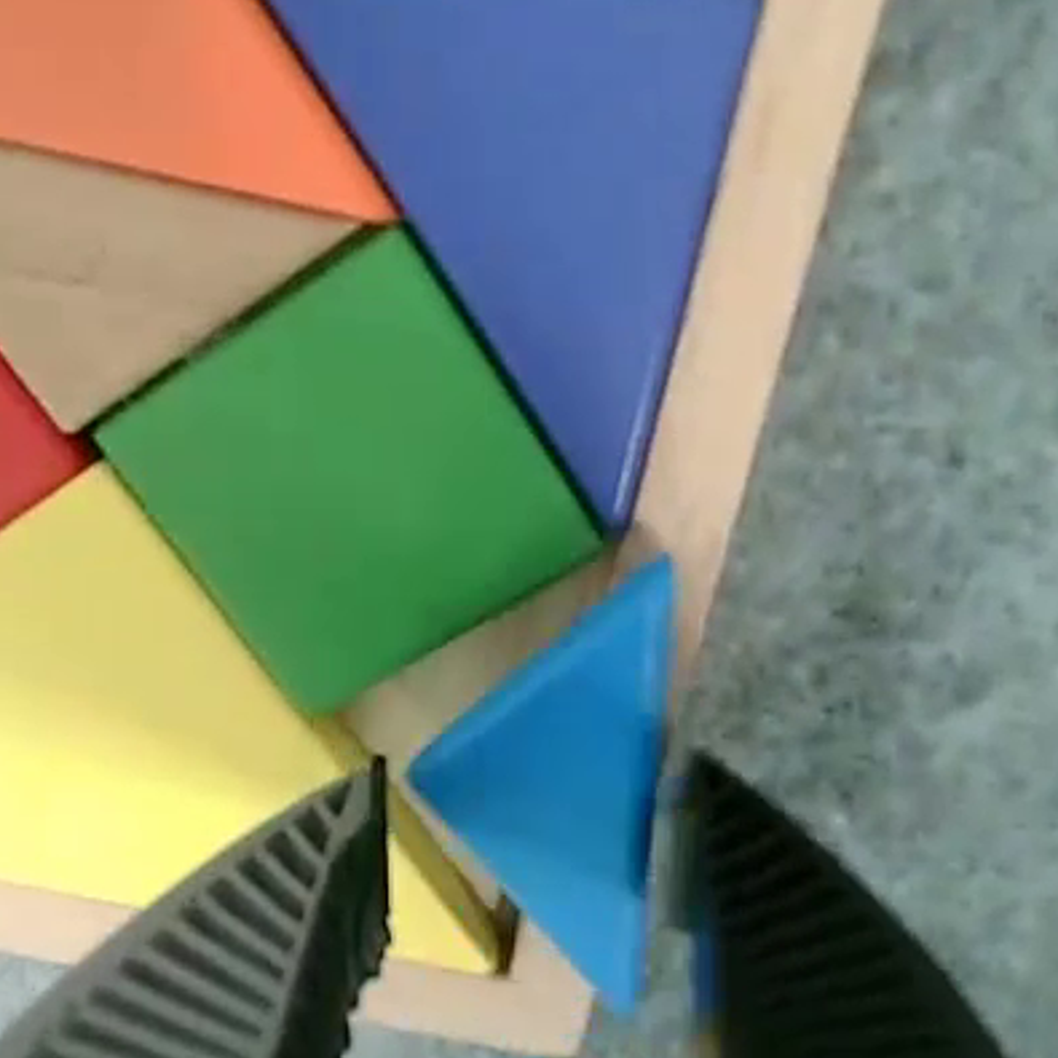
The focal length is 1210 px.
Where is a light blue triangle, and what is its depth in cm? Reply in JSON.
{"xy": [561, 767], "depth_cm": 11.7}
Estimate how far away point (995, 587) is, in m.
0.127
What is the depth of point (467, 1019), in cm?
13.9
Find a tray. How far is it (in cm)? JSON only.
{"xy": [783, 312], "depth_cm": 10.9}
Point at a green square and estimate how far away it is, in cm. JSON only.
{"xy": [341, 459], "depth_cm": 11.4}
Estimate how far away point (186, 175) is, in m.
0.104
